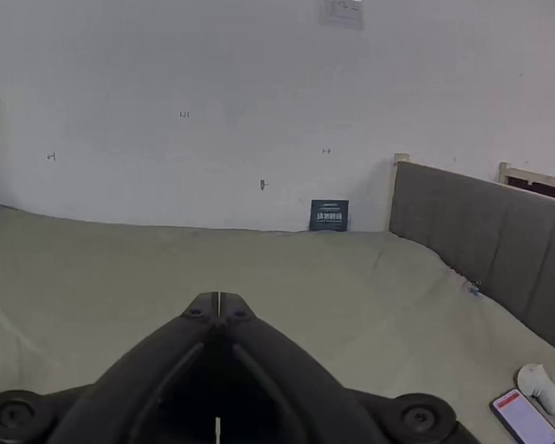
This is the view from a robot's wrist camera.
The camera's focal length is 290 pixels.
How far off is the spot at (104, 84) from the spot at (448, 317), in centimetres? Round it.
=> Approximately 143 centimetres
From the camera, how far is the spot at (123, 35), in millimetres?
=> Approximately 939 millimetres
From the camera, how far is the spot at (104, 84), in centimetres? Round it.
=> Approximately 99 centimetres
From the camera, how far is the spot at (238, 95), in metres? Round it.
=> Approximately 1.10 metres
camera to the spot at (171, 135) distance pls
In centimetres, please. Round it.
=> Approximately 110 centimetres
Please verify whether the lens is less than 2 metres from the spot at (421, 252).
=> Yes
